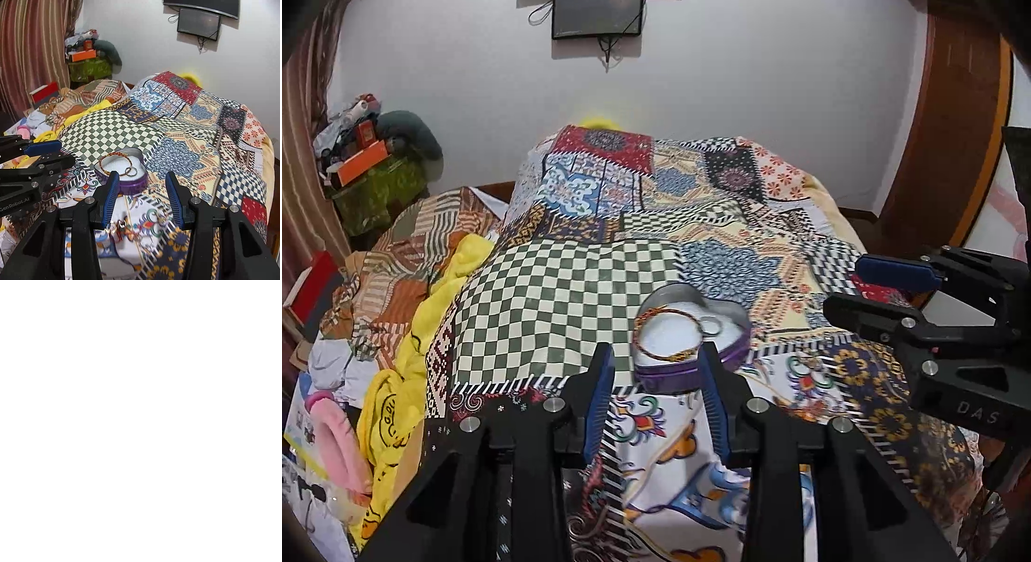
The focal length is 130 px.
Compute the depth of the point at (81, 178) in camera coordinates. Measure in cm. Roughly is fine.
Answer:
25
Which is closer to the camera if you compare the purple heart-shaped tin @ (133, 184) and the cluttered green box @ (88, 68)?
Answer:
purple heart-shaped tin
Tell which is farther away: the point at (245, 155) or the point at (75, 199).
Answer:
point at (245, 155)
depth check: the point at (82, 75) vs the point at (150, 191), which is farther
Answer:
point at (82, 75)
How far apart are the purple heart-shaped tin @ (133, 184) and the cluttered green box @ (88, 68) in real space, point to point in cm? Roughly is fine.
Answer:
153
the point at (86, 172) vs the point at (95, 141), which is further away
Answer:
point at (95, 141)
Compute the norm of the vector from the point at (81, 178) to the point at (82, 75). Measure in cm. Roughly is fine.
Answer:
153
